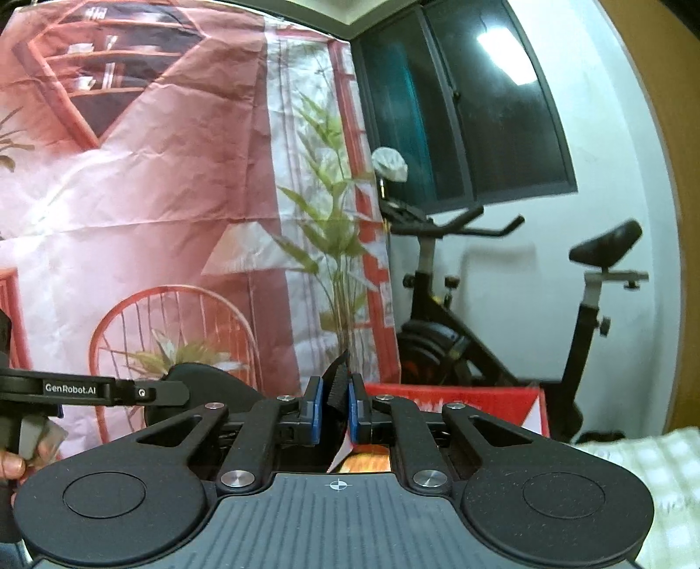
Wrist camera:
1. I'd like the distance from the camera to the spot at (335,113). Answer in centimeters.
96.7 cm
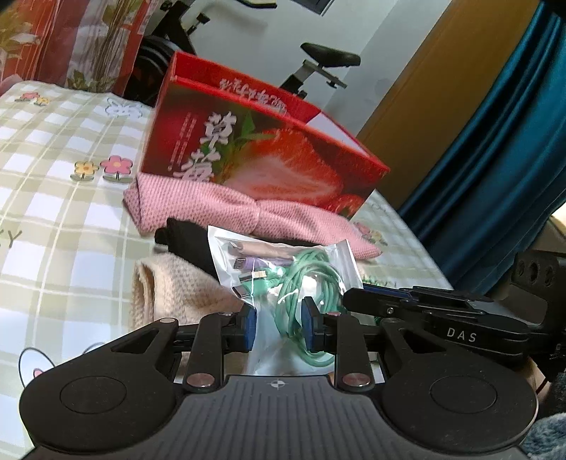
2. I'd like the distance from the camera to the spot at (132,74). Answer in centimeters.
82.4 cm
